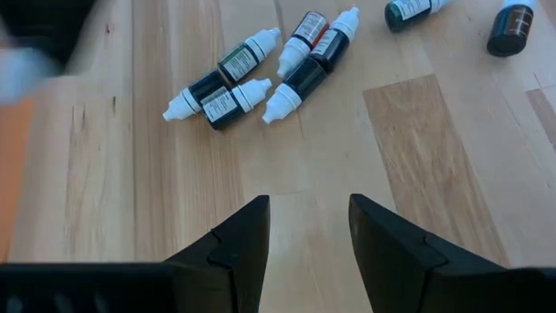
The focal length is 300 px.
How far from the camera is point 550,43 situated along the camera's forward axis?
175 millimetres

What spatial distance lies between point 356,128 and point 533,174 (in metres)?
0.098

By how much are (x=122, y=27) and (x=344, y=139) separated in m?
0.213

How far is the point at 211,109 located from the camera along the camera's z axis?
18.8 cm

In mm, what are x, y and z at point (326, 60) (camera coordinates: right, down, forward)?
(31, -60, 184)

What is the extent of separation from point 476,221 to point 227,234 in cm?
14.5

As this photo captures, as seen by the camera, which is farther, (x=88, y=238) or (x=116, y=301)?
(x=88, y=238)

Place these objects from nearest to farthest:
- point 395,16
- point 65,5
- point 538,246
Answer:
point 65,5, point 538,246, point 395,16

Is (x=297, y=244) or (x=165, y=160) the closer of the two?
(x=297, y=244)

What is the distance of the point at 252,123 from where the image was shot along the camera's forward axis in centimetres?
20.1

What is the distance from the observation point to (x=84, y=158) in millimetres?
221

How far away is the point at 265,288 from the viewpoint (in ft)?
0.548

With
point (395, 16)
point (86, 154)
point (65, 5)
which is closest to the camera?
point (65, 5)

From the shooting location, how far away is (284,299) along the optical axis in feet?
0.535

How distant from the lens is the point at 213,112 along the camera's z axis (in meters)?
0.188

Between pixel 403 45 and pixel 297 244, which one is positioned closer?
pixel 297 244

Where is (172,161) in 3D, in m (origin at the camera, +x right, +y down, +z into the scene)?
(-0.072, 0.004, 0.204)

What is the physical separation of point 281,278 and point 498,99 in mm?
165

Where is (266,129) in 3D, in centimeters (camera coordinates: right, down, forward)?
(-0.8, -1.8, 19.7)

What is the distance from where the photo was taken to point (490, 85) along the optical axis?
0.574 feet

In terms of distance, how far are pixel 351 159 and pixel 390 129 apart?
0.031 m

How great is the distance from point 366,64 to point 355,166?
0.071 meters

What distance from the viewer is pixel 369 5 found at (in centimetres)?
21.0
